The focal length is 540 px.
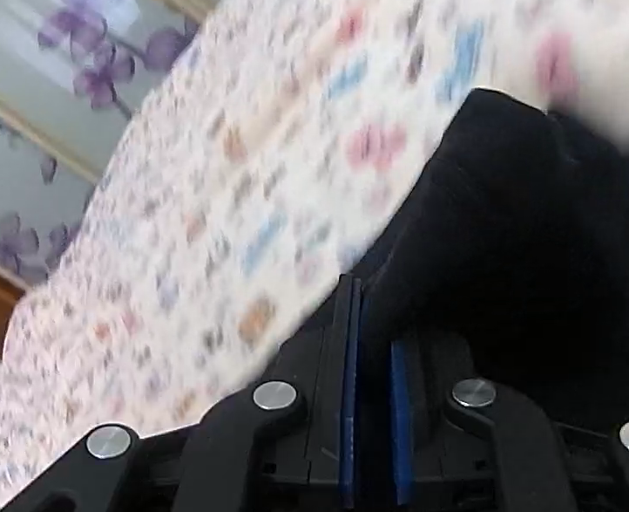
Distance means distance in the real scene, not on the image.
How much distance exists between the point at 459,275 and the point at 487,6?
20.2 cm

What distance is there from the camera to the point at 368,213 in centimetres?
26.9

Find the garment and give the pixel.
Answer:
(591, 248)

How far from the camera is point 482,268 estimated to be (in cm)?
10.9

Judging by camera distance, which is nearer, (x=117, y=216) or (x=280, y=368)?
(x=280, y=368)

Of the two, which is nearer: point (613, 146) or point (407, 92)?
point (613, 146)

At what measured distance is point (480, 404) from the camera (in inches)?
2.95

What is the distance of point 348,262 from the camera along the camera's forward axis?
0.851 feet

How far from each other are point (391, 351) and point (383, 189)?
0.178m

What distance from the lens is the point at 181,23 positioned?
6.477 ft

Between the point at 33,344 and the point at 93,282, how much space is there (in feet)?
0.847

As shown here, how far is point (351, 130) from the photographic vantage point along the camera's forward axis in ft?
1.080

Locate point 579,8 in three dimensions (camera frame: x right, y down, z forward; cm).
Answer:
(11.0, -10.0, 18.7)

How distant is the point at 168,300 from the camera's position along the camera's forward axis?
45.8 centimetres

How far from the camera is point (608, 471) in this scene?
0.213 ft

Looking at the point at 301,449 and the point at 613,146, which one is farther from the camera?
the point at 613,146

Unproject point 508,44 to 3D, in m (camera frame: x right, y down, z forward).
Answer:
(0.089, -0.096, 0.223)

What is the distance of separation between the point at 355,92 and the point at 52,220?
7.470ft
